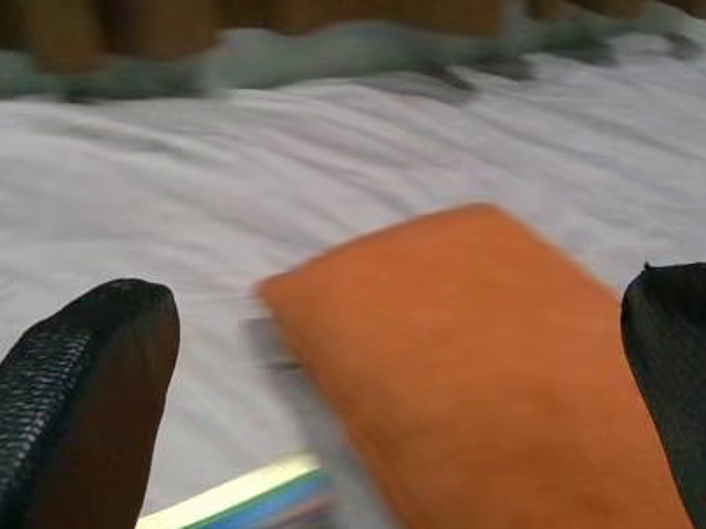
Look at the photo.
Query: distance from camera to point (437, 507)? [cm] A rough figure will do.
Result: 36
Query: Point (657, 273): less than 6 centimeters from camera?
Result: no
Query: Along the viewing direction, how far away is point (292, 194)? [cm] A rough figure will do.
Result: 74
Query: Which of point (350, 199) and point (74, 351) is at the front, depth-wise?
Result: point (74, 351)
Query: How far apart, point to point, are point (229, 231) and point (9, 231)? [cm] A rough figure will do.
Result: 21
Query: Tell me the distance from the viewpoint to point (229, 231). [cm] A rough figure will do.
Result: 68
